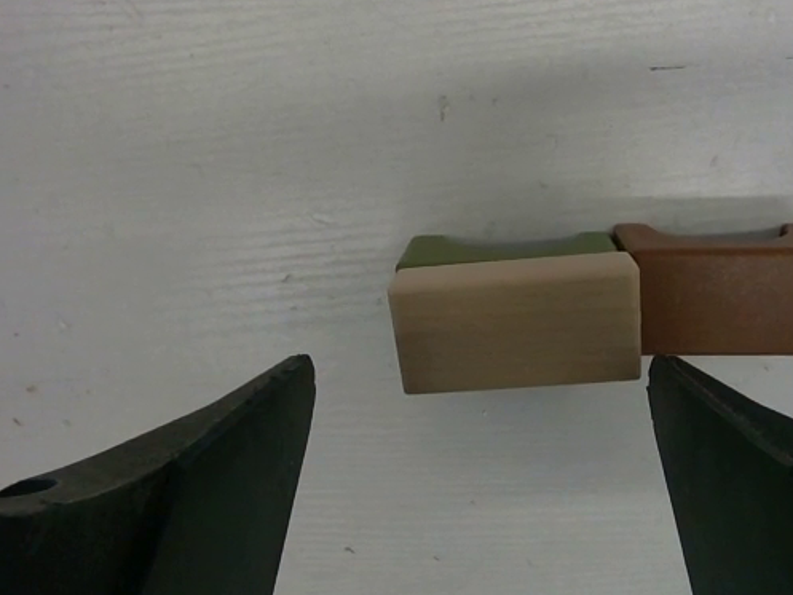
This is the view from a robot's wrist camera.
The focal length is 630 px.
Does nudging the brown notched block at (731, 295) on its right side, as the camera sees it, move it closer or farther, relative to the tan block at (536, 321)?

closer

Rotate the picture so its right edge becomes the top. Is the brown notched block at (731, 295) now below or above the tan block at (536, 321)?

above

